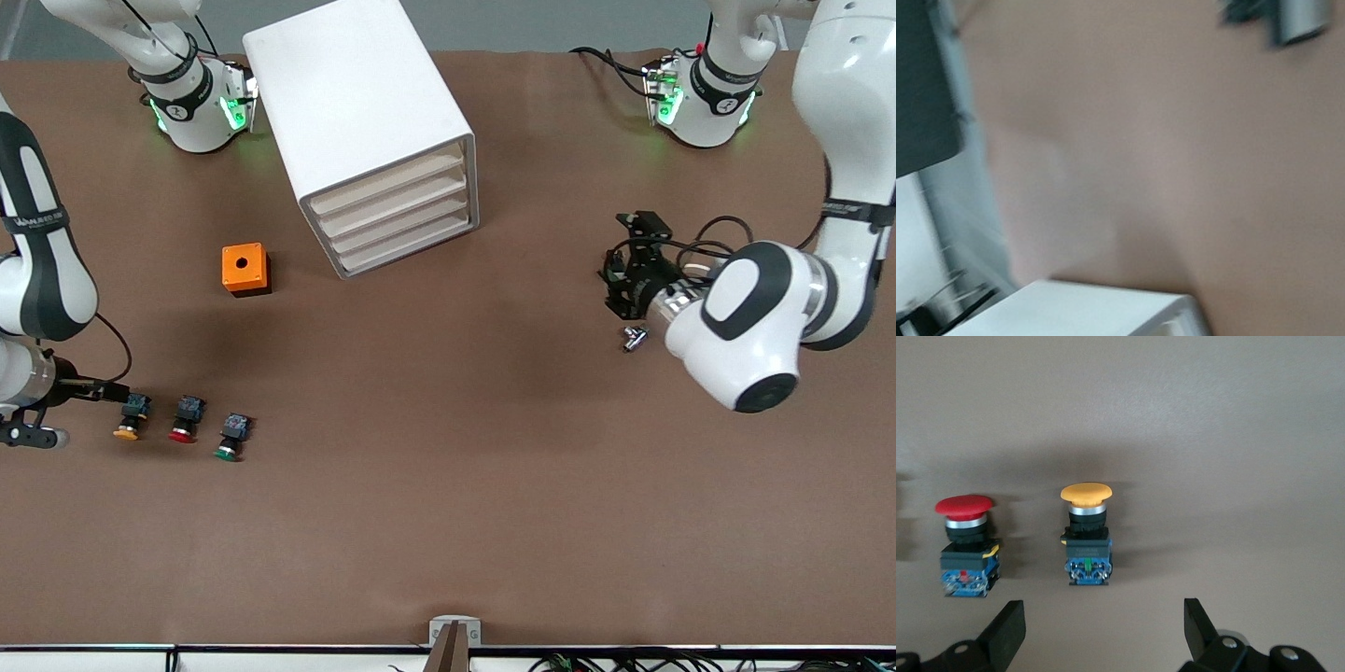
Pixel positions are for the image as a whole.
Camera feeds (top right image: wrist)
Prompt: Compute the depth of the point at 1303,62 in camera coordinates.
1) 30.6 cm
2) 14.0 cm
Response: 1

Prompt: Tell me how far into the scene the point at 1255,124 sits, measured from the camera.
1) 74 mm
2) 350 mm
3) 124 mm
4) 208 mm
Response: 2

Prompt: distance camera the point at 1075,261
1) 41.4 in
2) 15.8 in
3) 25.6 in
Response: 3

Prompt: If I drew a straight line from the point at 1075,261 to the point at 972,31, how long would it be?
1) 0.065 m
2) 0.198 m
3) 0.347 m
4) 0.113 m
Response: 3

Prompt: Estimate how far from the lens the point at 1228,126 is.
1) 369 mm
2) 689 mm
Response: 1

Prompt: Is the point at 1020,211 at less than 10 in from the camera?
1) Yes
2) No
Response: 2

